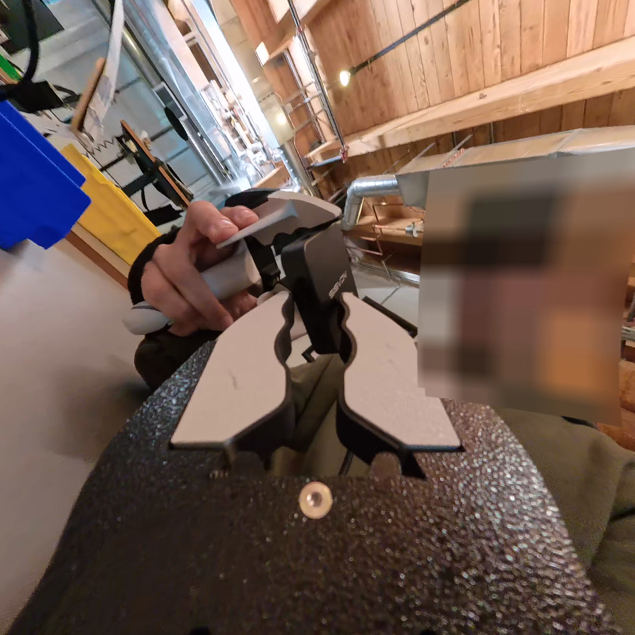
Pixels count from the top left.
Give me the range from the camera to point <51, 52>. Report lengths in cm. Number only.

498.0

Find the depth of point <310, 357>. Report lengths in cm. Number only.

125.5

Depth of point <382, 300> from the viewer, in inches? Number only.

155.6

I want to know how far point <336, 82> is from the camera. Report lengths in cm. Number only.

314.1

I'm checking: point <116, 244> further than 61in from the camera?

No.

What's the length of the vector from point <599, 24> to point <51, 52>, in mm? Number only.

8125

